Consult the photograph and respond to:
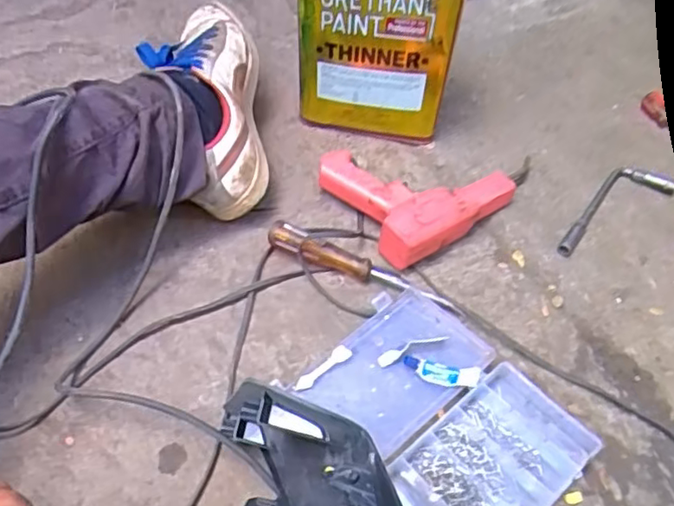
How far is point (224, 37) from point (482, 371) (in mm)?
452

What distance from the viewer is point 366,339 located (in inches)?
23.01

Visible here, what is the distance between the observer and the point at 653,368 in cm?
59.9

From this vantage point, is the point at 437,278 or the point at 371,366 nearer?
the point at 371,366

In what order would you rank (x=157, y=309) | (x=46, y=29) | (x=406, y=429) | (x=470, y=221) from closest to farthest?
1. (x=406, y=429)
2. (x=157, y=309)
3. (x=470, y=221)
4. (x=46, y=29)

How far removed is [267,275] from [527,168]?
339mm

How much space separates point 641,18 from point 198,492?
0.934 m

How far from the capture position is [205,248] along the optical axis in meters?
0.647

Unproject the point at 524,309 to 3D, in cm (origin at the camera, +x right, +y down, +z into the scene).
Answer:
(18.7, 5.7, 63.0)

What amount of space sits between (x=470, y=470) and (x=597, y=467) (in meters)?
0.114

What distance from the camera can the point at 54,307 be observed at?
23.28 inches

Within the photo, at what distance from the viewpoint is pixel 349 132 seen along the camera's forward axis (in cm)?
77.5

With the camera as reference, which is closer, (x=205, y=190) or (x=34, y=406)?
(x=34, y=406)

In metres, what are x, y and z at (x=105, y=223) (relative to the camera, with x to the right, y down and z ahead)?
(-0.241, -0.030, 0.649)

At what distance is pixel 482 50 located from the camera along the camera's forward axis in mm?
898

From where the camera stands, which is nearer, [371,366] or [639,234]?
[371,366]

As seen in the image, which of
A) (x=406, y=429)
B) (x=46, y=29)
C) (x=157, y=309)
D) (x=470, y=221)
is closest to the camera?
(x=406, y=429)

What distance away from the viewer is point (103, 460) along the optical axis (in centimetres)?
49.9

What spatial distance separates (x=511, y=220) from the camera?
2.315ft

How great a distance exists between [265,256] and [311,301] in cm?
7.0

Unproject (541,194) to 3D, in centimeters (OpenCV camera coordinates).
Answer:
(23.3, -6.5, 73.0)

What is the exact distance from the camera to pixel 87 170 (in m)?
0.530

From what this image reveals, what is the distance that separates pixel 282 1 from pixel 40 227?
1.928 feet
